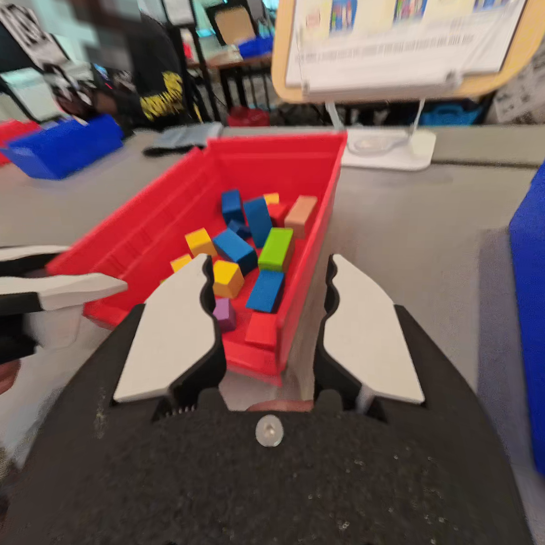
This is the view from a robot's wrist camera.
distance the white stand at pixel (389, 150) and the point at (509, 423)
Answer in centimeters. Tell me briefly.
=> I get 45.6 cm.
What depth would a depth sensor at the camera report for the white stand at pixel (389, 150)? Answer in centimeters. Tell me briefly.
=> Around 45.0 cm.
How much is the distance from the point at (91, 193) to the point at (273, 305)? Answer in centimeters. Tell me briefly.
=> About 56.5 cm apart.
